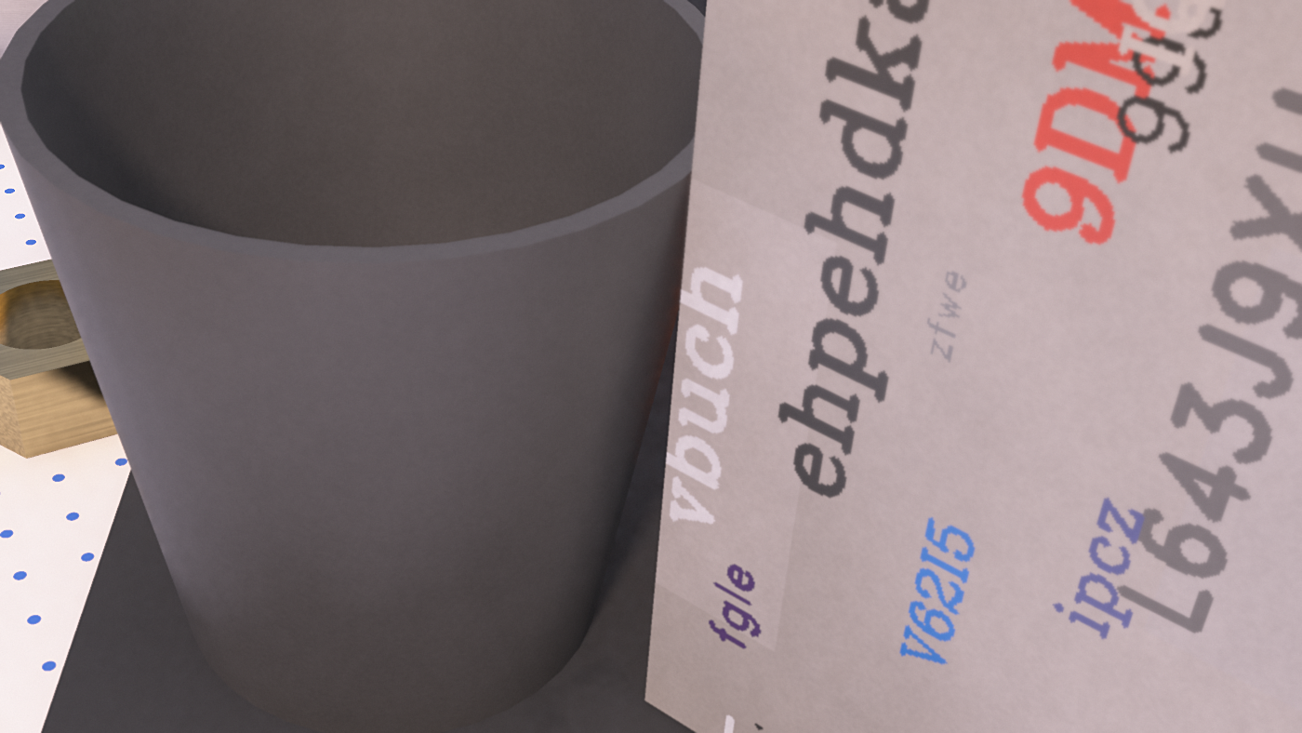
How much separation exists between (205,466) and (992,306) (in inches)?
3.78

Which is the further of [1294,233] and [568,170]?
[568,170]

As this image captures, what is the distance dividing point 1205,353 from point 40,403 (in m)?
0.194

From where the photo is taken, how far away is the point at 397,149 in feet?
0.870

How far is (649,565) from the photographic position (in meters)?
0.277

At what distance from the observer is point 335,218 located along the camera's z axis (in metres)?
0.268

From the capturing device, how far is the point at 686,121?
22.9 cm

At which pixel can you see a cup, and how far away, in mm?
[370, 393], 194 mm

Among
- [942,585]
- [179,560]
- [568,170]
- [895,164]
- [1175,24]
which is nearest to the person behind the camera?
[1175,24]

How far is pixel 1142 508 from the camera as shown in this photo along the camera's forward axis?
181 mm

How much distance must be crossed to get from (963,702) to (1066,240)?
67 millimetres

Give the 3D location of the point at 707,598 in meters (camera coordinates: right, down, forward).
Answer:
(0.008, 0.031, 0.233)

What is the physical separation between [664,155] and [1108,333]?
82 millimetres

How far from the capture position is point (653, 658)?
24.7 cm

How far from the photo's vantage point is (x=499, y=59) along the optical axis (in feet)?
0.841

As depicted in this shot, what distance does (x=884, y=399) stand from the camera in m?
0.196

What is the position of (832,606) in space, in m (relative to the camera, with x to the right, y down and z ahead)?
(0.023, 0.030, 0.218)
